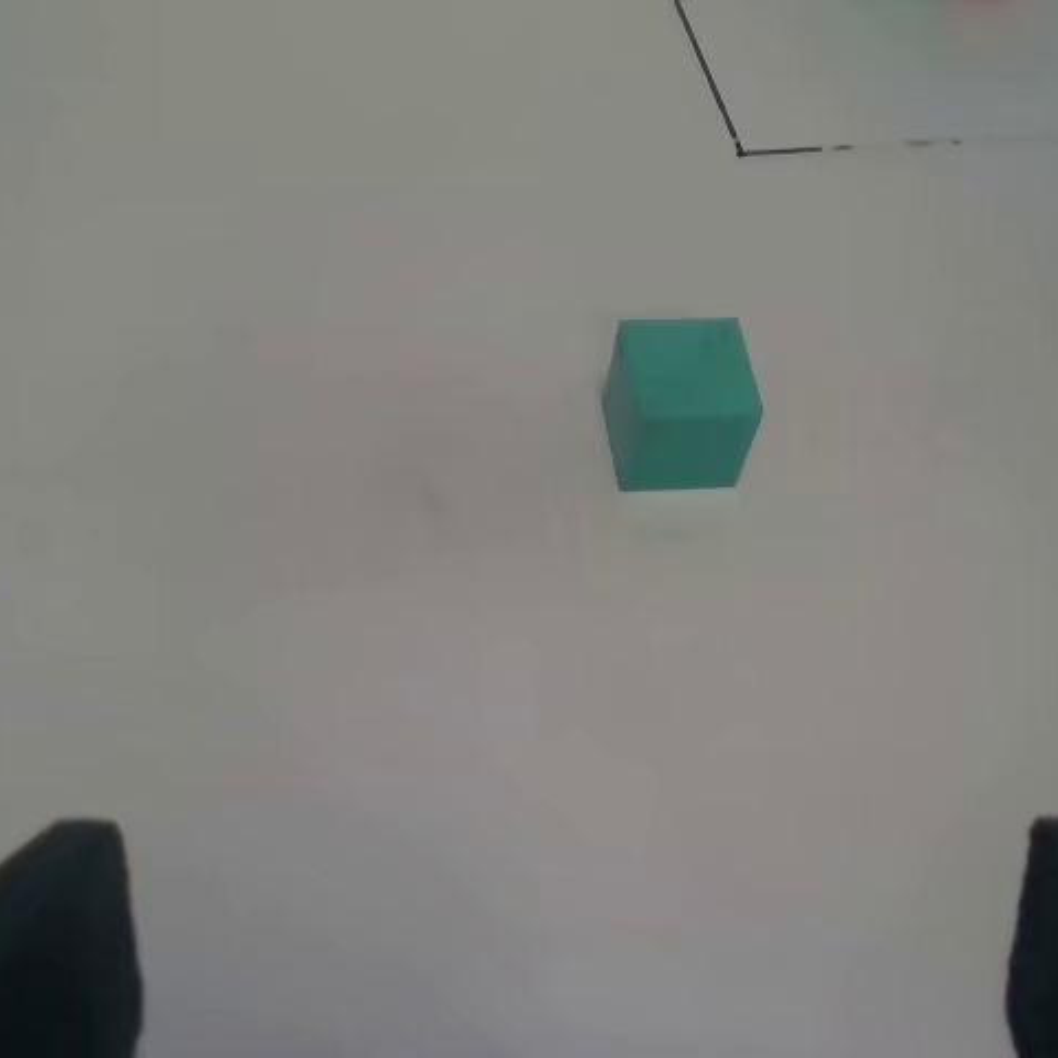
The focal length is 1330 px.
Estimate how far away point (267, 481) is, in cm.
41.5
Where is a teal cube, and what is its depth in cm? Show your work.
Location: (684, 408)
Edges: (682, 320), (682, 488)
Apparent size = 488 - 320 = 168 px
Real size ≈ 5.3 cm
Distance = focal length · real size / apparent size = 1330 · 5.3 / 168 = 42.0 cm
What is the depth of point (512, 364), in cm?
45.2
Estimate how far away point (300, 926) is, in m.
0.34
